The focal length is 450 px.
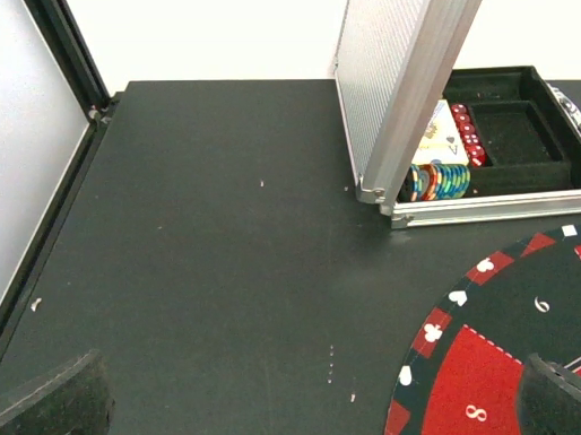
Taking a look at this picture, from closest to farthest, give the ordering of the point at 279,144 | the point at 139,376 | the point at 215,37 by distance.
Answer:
the point at 139,376
the point at 279,144
the point at 215,37

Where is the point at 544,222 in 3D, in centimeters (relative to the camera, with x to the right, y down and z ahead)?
(23.8, 0.4, 40.1)

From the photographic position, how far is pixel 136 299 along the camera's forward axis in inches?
14.92

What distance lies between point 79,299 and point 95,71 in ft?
1.057

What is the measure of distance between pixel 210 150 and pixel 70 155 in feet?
0.640

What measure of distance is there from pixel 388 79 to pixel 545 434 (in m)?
0.269

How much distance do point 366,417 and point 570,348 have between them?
0.550 ft

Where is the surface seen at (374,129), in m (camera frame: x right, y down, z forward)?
(0.065, -0.068, 0.340)

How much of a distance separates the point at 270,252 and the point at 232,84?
10.57 inches

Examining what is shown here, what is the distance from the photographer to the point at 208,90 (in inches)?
22.21

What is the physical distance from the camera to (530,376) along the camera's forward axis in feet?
0.283

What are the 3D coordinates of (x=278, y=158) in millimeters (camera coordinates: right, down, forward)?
(-12, -63, 478)

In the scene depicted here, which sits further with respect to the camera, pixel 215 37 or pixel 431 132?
pixel 215 37

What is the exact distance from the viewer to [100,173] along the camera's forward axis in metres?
0.480

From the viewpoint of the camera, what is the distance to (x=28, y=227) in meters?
0.480

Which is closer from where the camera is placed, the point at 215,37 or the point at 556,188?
the point at 556,188

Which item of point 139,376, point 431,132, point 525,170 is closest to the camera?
point 139,376

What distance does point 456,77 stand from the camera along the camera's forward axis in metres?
0.515

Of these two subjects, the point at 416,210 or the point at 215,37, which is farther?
the point at 215,37

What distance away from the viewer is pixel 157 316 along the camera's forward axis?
1.206 ft

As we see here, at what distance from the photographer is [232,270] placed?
1.283 feet

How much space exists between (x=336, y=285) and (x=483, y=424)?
0.494 ft

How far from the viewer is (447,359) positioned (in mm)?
327
